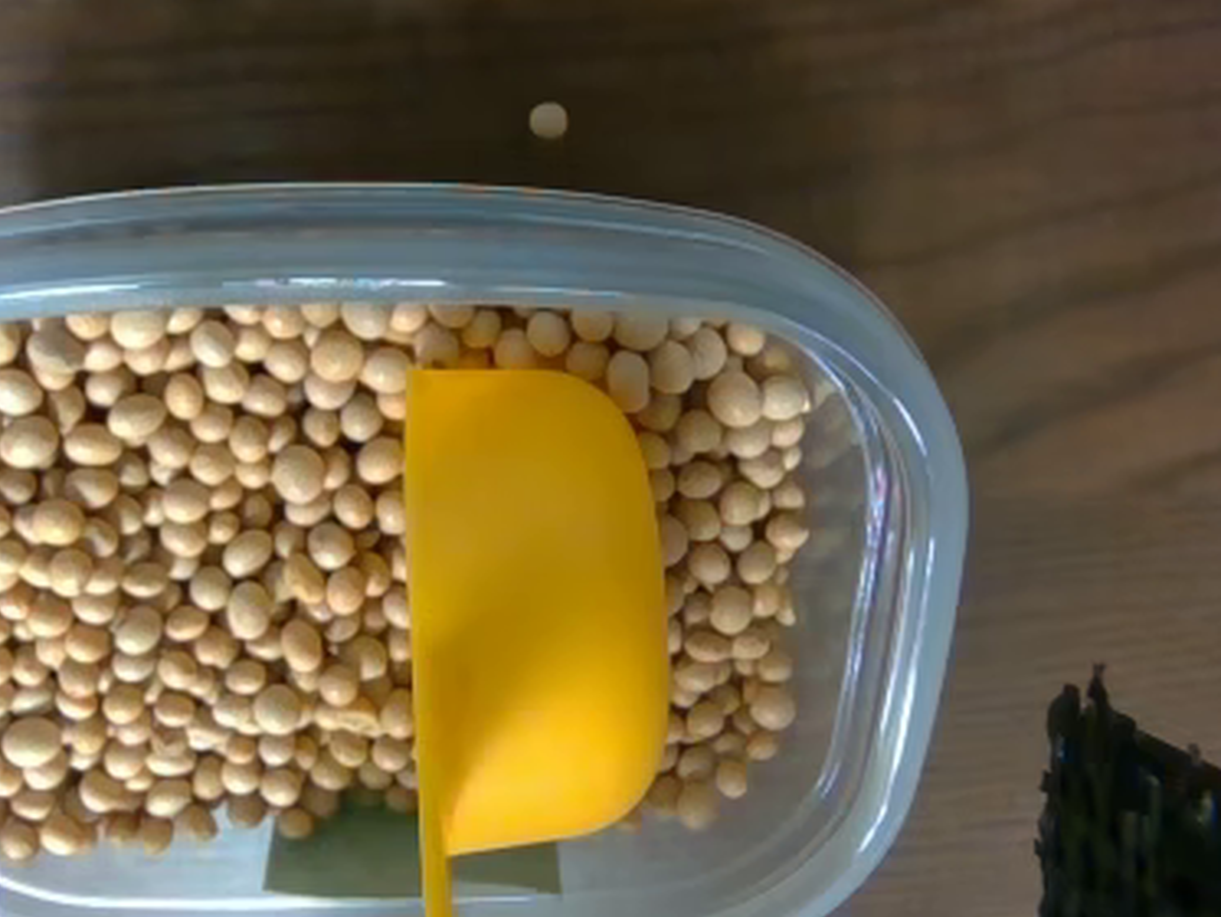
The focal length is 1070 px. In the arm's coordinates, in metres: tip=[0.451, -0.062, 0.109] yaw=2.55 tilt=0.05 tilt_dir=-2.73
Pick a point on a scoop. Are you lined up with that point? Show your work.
Scoop: pixel (531, 525)
Where the gripper would land: (467, 641)
Error right in the picture ≈ 0.007 m
Error up in the picture ≈ 0.011 m
Picture right, in the arm's axes = (cos(yaw), sin(yaw)) = (cos(2.55), sin(2.55)) = (-0.830, 0.558)
Picture up, in the arm's axes = (-sin(yaw), cos(yaw)) = (-0.558, -0.830)
Move = error right × picture right + error up × picture up = 0.007 × (-0.830, 0.558) + 0.011 × (-0.558, -0.830) = (-0.012, -0.005) m
New position = tip + move = (0.451, -0.062) + (-0.012, -0.005) = (0.439, -0.067) m
Distance to move = √((-0.012)² + (-0.005)²) = 0.013 m
Lined up (within 0.02 m)? 0.013 < 0.02, so yes
